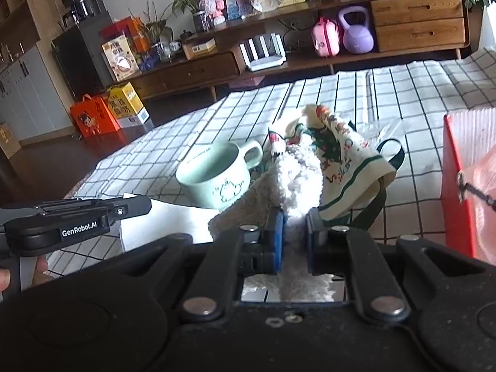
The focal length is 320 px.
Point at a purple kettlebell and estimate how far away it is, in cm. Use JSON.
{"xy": [357, 40], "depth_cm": 168.6}
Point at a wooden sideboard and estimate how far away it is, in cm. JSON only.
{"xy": [421, 18], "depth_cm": 152.5}
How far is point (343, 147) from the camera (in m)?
0.373
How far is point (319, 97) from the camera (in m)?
0.638
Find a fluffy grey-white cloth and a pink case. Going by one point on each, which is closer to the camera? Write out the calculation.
Fluffy grey-white cloth: at (291, 186), depth ≈ 12.9 cm
Pink case: at (326, 32), depth ≈ 171.8 cm
Depths: 12.9 < 171.8
Closer to the camera: fluffy grey-white cloth
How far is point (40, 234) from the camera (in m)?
0.158
